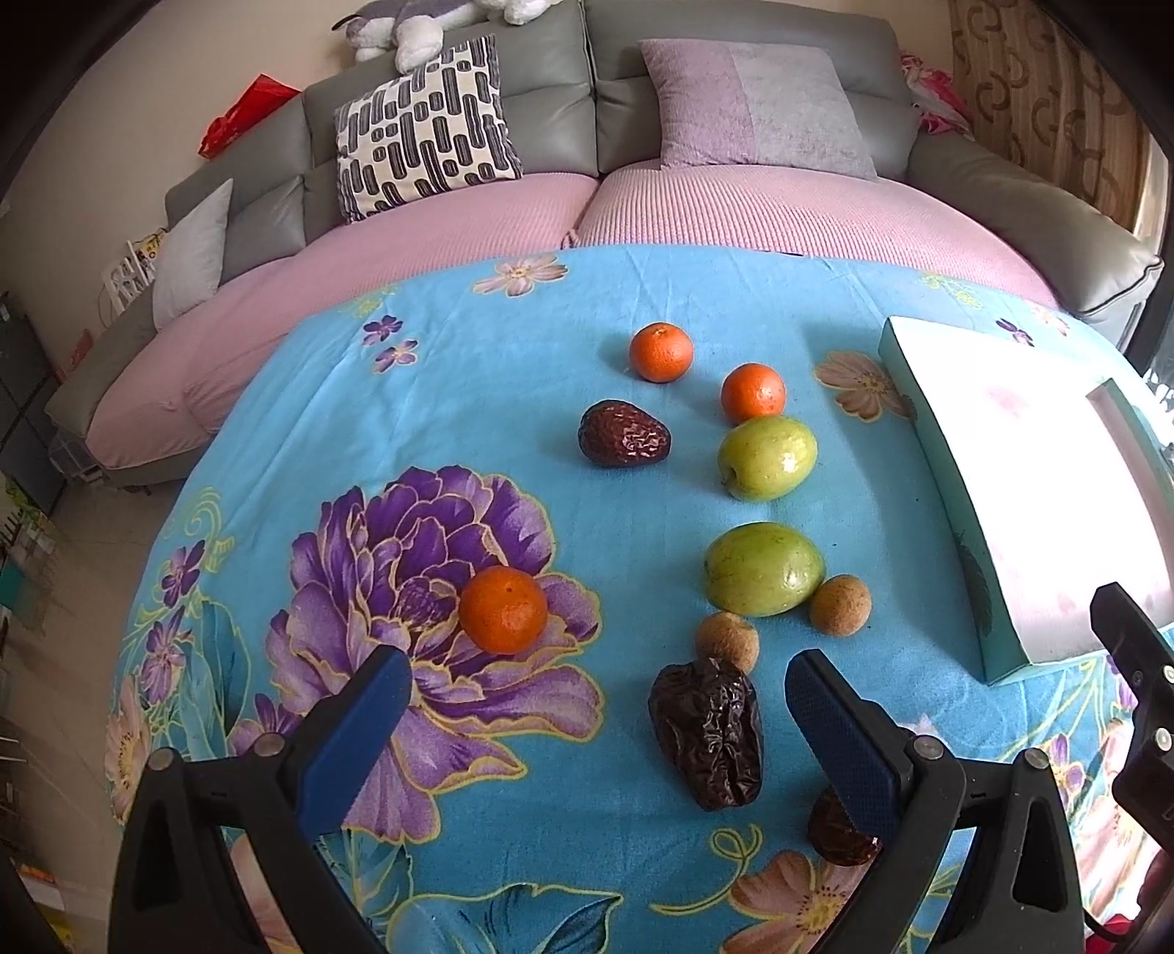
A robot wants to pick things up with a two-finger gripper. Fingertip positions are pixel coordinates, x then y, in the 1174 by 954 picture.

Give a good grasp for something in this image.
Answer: [[446, 653], [562, 570]]

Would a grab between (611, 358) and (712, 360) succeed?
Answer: Yes

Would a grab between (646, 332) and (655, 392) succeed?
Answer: Yes

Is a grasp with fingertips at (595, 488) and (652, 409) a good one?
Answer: Yes

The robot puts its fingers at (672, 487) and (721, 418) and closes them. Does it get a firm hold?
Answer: No

